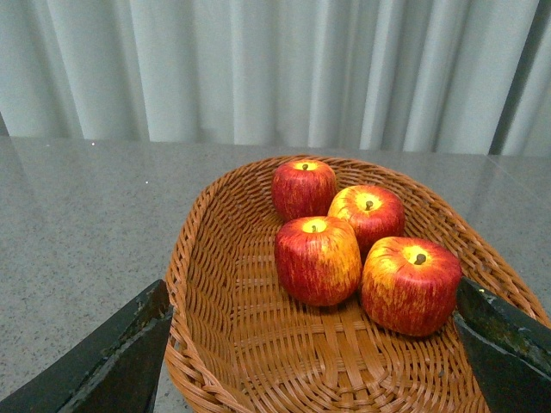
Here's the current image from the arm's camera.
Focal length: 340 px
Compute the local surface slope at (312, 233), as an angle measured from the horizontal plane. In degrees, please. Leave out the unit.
9
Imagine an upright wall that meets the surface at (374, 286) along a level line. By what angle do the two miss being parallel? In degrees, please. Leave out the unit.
10
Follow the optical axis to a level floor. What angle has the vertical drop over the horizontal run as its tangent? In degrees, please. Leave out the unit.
29
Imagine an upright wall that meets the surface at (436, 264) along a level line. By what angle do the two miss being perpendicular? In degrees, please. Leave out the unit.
9
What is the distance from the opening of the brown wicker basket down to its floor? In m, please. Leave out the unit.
0.057
